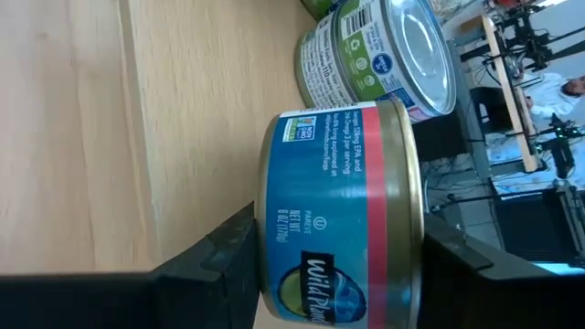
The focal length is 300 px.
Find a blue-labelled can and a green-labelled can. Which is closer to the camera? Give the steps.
Blue-labelled can: at (343, 219), depth: about 7.7 cm
Green-labelled can: at (379, 52), depth: about 14.6 cm
Depths: 7.7 < 14.6
Closer to the camera: blue-labelled can
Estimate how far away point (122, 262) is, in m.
0.227
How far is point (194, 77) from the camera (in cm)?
13.5
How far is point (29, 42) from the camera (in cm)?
21.3
